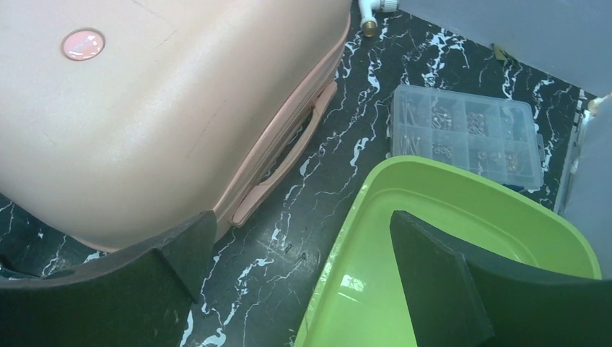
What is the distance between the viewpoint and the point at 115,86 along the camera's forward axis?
0.201 meters

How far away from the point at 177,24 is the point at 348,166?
0.947 ft

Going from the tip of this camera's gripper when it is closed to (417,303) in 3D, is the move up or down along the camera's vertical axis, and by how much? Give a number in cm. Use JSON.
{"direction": "down", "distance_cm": 2.7}

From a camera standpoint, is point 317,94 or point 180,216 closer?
point 180,216

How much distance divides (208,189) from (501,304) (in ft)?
0.701

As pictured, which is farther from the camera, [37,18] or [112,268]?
[37,18]

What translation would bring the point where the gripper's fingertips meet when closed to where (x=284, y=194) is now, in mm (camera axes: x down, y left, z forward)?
(5, 28, 277)

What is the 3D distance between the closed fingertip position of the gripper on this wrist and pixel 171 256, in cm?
6.4

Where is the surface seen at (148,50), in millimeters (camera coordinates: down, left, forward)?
(-87, 108, 212)

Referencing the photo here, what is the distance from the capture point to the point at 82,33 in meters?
0.213

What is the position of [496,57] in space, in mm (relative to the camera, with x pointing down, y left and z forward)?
(-209, -332, 542)

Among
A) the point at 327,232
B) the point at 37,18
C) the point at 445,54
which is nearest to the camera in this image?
the point at 37,18

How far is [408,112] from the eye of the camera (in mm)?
436

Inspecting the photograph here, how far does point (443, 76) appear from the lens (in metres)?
0.520

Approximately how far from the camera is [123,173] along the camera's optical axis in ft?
0.644

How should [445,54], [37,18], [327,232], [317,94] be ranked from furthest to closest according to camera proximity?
[445,54]
[327,232]
[317,94]
[37,18]

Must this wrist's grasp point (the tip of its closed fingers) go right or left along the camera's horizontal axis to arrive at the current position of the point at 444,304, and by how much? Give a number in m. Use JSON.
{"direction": "right", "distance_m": 0.042}

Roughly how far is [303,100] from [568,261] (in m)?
0.365

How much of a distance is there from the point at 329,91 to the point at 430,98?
157mm

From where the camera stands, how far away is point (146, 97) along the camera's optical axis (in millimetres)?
203

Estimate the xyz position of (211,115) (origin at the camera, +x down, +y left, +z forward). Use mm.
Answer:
(-44, 68, 223)

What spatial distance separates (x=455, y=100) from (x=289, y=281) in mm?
342

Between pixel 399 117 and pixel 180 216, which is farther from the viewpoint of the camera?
pixel 399 117

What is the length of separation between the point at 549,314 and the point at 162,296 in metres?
0.096

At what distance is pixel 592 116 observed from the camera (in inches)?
20.55

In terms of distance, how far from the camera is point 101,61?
20.6 centimetres

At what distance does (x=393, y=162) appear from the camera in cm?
36.7
